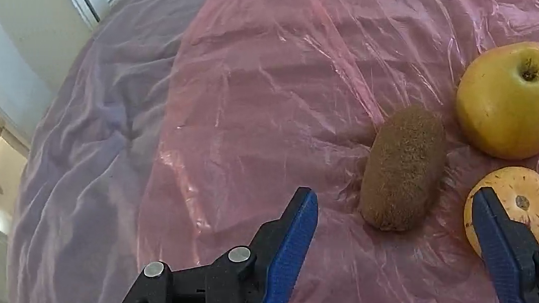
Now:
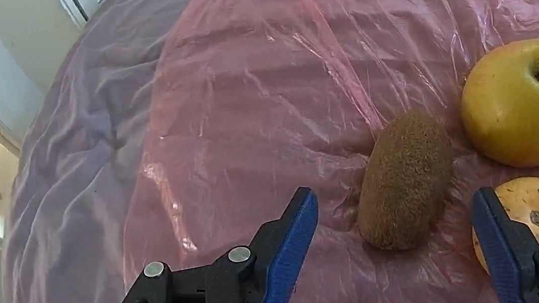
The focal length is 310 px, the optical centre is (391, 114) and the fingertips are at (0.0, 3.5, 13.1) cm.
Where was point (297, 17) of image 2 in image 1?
[307, 20]
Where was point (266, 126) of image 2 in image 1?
[278, 118]
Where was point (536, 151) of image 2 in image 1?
[523, 144]
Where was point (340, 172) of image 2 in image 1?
[345, 160]
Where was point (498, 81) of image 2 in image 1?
[488, 80]
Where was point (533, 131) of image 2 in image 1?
[519, 125]
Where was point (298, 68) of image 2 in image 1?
[308, 66]
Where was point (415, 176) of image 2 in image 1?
[412, 162]
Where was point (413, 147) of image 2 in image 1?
[411, 137]
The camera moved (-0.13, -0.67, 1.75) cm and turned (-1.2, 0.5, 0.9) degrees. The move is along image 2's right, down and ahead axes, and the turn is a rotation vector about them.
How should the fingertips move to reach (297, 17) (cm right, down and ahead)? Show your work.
In image 1: (307, 20)
Lens distortion: small
Without the rotation = (307, 20) rotated by (1.2, -0.5, -0.9) degrees = (302, 14)
Disparity in x = 302 - 297 = 5 px, too small to triangulate
Depth by eye: about 19.4 cm
Right of the camera: about -6.3 cm
Down from the camera: about -6.5 cm
From the fingertips = (right, down, depth) - fingertips = (-6.3, -6.5, 19.4) - (0.0, 3.5, 13.1) = (-6.3, -10.0, 6.3) cm
Would the fingertips close on that exact spot? no
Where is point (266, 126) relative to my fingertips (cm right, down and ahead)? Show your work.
In image 1: (278, 118)
Lens distortion: small
Without the rotation = (278, 118) rotated by (1.2, -0.5, -0.9) degrees = (275, 113)
Disparity in y = 113 - 126 = -13 px
Pixels from centre = 113 - 114 = -1 px
Depth = (focal length * move down - pixels from centre * move ahead) / disparity = (310 * (-0.67) - (-1) * 1.75) / (-13) = (-207.7 - (-1.75)) / (-13) = -205.95 / (-13) = 15.8 cm
Right of the camera: about -6.7 cm
Down from the camera: about 0.6 cm
From the fingertips = (right, down, depth) - fingertips = (-6.7, 0.6, 15.8) - (0.0, 3.5, 13.1) = (-6.7, -2.9, 2.7) cm
Would the fingertips close on that exact spot? no
